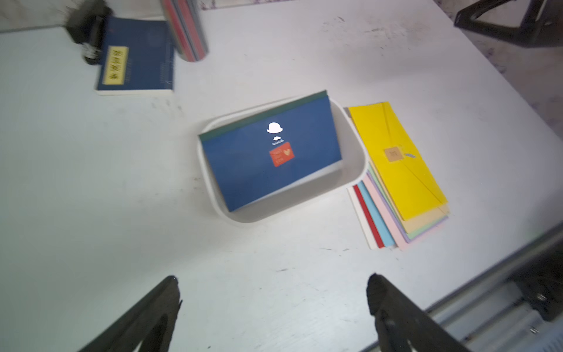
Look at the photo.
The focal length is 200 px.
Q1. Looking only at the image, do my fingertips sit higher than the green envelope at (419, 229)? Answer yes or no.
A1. no

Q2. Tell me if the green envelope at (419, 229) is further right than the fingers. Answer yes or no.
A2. yes

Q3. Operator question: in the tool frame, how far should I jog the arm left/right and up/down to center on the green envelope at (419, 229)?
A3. 9.7 inches to the right / 5.9 inches down

